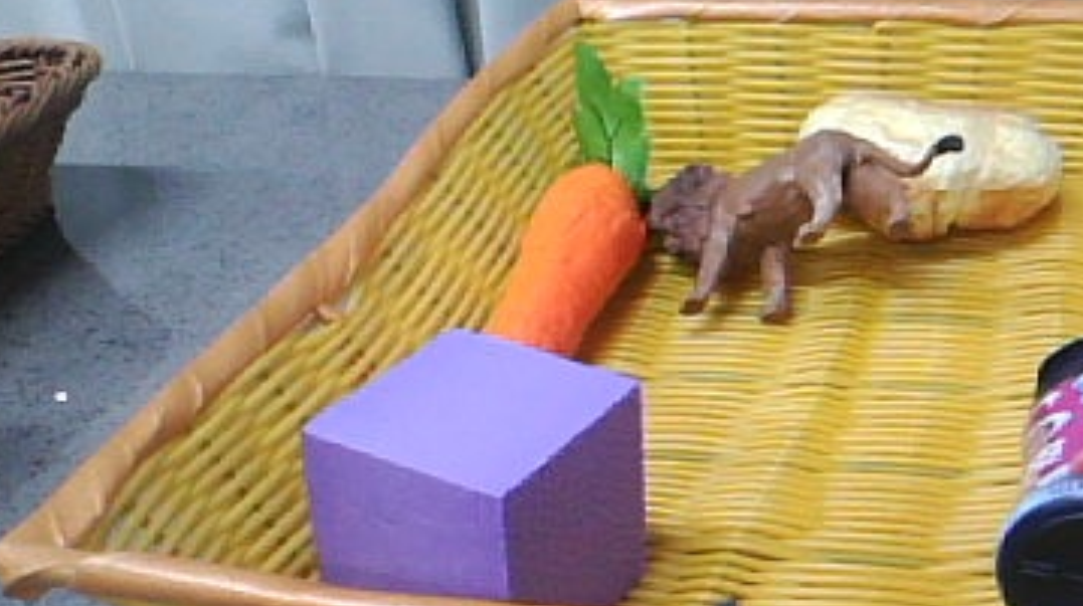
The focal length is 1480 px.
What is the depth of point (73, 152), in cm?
73.0
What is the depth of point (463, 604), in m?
0.299
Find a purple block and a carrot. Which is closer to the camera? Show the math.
Purple block: pixel (475, 474), depth ≈ 33.3 cm
Carrot: pixel (580, 242), depth ≈ 50.5 cm
Compare the depths: 33.3 < 50.5
Closer to the camera: purple block
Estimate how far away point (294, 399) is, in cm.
41.7
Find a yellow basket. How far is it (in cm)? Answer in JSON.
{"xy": [831, 450], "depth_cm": 44.7}
